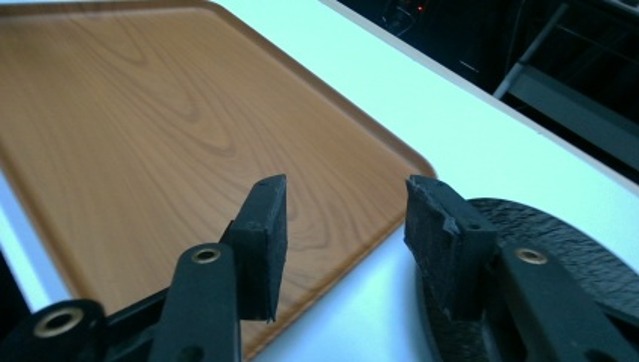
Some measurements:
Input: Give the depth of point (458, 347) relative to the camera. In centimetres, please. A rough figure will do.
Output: 18 cm
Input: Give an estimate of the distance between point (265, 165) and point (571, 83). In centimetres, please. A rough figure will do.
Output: 180 cm
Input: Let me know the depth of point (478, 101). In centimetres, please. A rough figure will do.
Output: 45 cm
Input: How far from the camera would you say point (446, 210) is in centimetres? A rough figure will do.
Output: 8 cm
